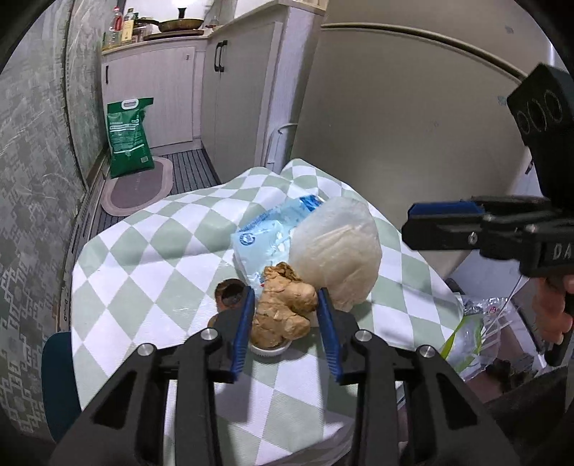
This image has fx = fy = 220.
Input: What's the depth of the checked counter at (144,257) in this frame? Roughly is fine.
Output: 140 mm
Input: From the camera, how far is the spot at pixel (428,194)? Roughly is fine.
Output: 230 mm
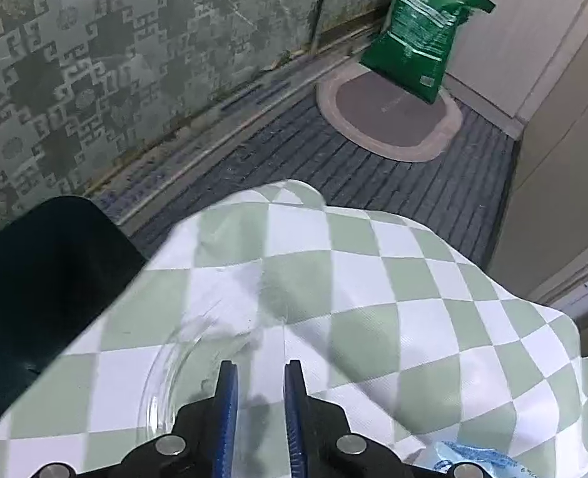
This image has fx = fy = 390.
Input: What's the depth of the spot at pixel (470,258) in this frame? Roughly is fine.
Output: 803 mm
Input: From the camera, how far is the checked tablecloth at (386,301)? Roughly is fine.
Output: 159 mm
